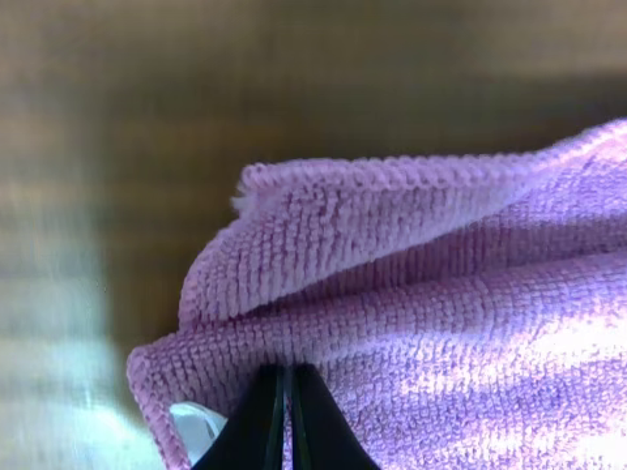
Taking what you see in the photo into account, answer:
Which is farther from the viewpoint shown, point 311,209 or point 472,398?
point 472,398

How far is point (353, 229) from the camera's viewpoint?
0.268 feet

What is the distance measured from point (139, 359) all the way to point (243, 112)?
0.052 meters

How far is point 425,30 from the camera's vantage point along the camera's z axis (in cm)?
8.4

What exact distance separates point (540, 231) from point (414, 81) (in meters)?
0.042

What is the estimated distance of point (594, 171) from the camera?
92 mm

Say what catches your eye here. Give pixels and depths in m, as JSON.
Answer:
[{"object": "cloth", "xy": [490, 300], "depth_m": 0.090}]

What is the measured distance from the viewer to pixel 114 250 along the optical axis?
0.275 feet

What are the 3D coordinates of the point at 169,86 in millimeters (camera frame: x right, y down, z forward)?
(-27, -28, 79)

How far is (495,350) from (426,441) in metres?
0.027

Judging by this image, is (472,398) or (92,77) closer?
(92,77)

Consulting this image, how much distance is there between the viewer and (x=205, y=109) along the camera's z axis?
81 millimetres

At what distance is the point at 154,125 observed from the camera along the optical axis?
0.262 ft

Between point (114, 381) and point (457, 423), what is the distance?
0.259 ft

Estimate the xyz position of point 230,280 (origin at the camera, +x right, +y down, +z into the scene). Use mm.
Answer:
(-16, 9, 80)

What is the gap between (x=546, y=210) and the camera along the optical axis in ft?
0.304

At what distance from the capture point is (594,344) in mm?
99
